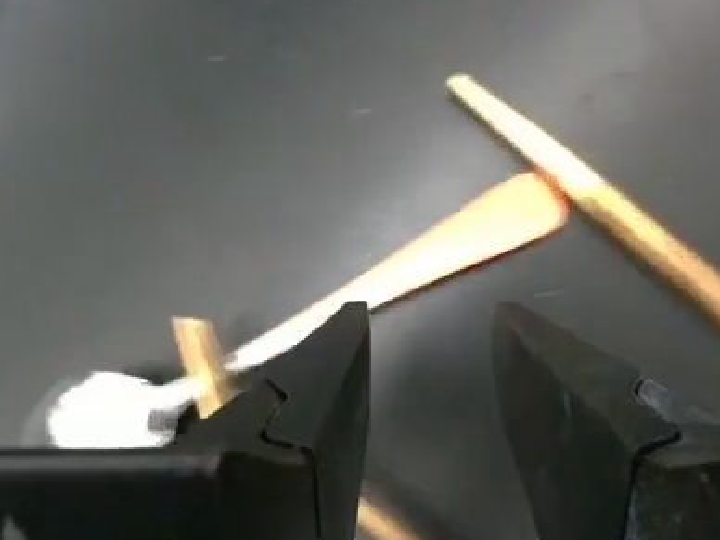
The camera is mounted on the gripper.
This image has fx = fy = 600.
Tell me if the gold knife @ x=650, y=247 is further right than the fingers. Reply YES or NO. Answer: YES.
Distance between end-effector fingertips and the spoon @ x=416, y=264? Answer: Approx. 4.4 cm.
How far ahead of your fingertips is the gold knife @ x=650, y=247, counting only the way the gripper faces? Answer: Approx. 4.1 cm.
